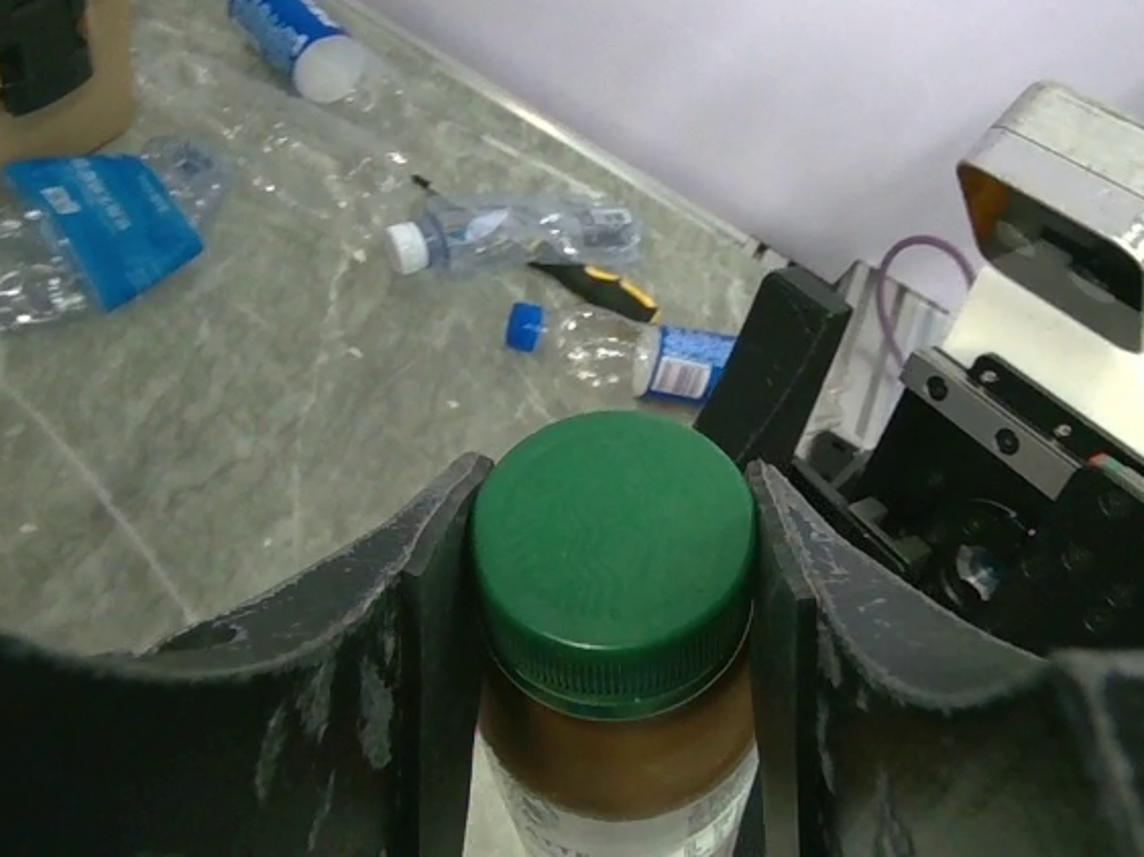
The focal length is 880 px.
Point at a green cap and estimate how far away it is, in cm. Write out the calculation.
Location: (613, 509)
Endpoints: (613, 412), (613, 719)
Span in the image = 719 - 412 = 307 px
Actual span ≈ 4.2 cm
Depth = focal length · actual span / span in the image = 880 · 4.2 / 307 = 12.0 cm
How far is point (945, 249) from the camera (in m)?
0.719
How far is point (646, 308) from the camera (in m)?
0.609
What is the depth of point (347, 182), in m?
0.598
